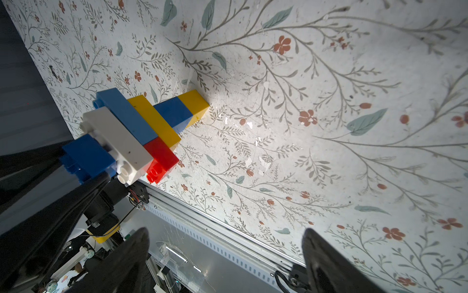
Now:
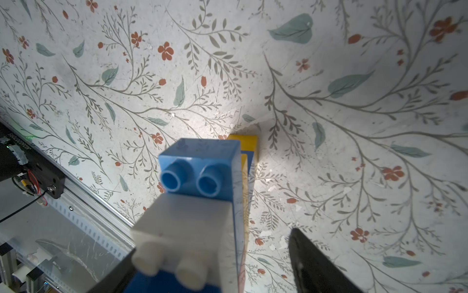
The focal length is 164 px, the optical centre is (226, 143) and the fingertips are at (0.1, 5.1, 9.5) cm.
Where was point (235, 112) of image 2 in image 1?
[177, 83]
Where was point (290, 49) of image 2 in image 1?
[173, 24]
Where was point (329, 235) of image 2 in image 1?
[287, 134]
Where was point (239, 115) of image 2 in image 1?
[180, 83]
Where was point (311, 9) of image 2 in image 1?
out of view
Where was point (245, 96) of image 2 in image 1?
[175, 69]
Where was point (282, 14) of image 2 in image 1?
[159, 10]
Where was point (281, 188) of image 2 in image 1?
[230, 116]
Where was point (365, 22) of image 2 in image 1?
out of view
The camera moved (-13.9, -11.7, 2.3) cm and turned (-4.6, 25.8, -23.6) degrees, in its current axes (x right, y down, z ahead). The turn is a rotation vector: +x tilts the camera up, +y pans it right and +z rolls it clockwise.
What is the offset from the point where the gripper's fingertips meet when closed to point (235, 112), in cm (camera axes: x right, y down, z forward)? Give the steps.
In image 1: (177, 83)
Lens distortion: small
Without the rotation = (177, 83) rotated by (4.6, -25.8, 23.6) degrees = (119, 14)
Shift in x = 119 - 235 = -116 px
Pixels from centre = 119 - 226 = -107 px
Depth = (focal length * move right - pixels from centre * move ahead) / shift = (164 * (-13.9) - (-107) * 2.3) / (-116) = (-2279.6 - (-246.1)) / (-116) = -2033.5 / (-116) = 17.5 cm
Right of the camera: about 0.9 cm
Down from the camera: about -3.1 cm
Offset = (right, down, depth) - fingertips = (0.9, -3.1, 17.5) - (0.1, 5.1, 9.5) = (0.8, -8.2, 8.0) cm
Is that point where the fingertips would close? no
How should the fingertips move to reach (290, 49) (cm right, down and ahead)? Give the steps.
In image 1: (173, 24)
Lens distortion: small
Without the rotation = (173, 24) rotated by (4.6, -25.8, 23.6) degrees = (145, -60)
Shift in x = 145 - 290 = -145 px
Pixels from centre = 145 - 226 = -81 px
Depth = (focal length * move right - pixels from centre * move ahead) / shift = (164 * (-13.9) - (-81) * 2.3) / (-145) = (-2279.6 - (-186.3)) / (-145) = -2093.3 / (-145) = 14.4 cm
Right of the camera: about 5.6 cm
Down from the camera: about -7.7 cm
Offset = (right, down, depth) - fingertips = (5.6, -7.7, 14.4) - (0.1, 5.1, 9.5) = (5.5, -12.8, 4.9) cm
Is that point where the fingertips would close? no
